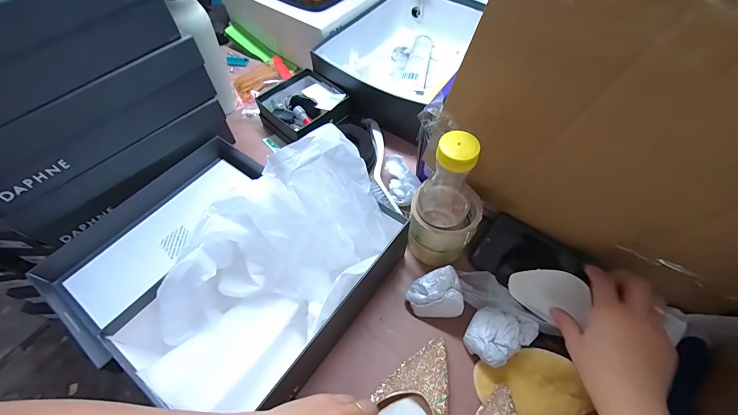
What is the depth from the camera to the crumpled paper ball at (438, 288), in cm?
40.7
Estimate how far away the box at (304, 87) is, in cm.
60.3
